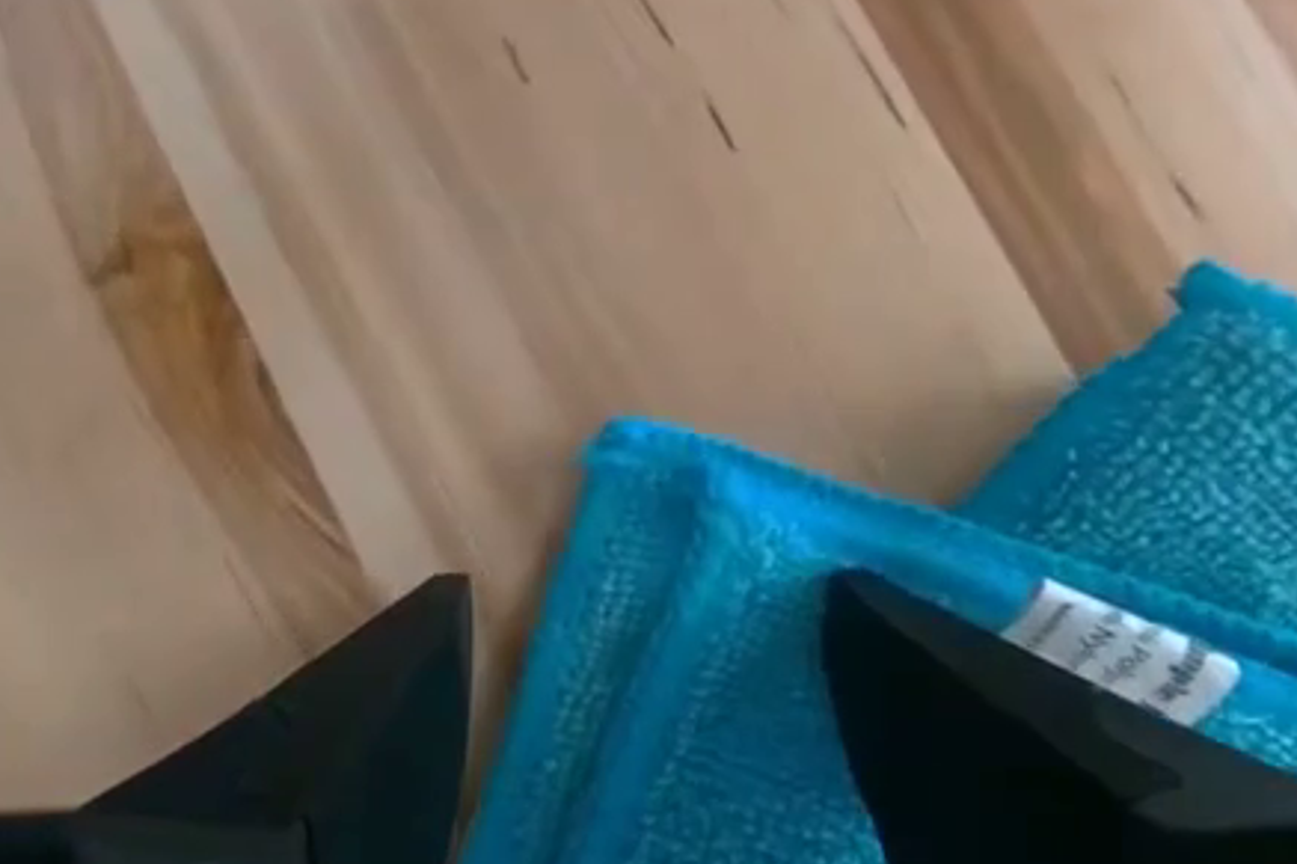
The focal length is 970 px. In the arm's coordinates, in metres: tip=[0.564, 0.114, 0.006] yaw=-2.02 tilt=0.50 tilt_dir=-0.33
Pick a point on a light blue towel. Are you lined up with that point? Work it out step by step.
Light blue towel: at (761, 728)
Where the gripper would land: (654, 612)
Offset right in the picture ≈ 0.011 m
Offset up in the picture ≈ -0.012 m
Picture right, in the arm's axes = (cos(yaw), sin(yaw)) = (cos(-2.02), sin(-2.02)) = (-0.434, -0.901)
Picture up, in the arm's axes = (-sin(yaw), cos(yaw)) = (0.901, -0.434)
Move = offset right · picture right + offset up · picture up = 0.011 · (-0.434, -0.901) + (-0.012) · (0.901, -0.434) = (-0.016, -0.005) m
Target = tip + move = (0.564, 0.114) + (-0.016, -0.005) = (0.548, 0.109) m
Length of the move = √((-0.016)² + (-0.005)²) = 0.017 m
Lined up (within 0.02 m)? 0.017 < 0.02, so yes
